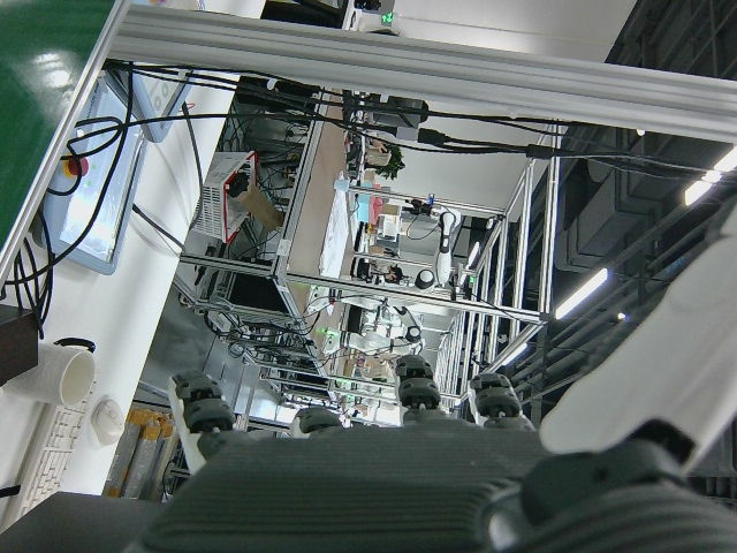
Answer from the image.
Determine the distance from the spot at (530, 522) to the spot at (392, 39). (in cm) 57.9 cm.
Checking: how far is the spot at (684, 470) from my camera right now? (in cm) 9.6 cm.
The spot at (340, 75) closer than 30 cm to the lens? No.
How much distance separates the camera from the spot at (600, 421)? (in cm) 10.6 cm.
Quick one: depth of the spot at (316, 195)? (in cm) 268.9 cm.
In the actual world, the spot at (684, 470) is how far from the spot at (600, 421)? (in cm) 1.6 cm.
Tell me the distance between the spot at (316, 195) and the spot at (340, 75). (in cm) 212.3 cm.
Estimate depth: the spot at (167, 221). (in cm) 118.6 cm.
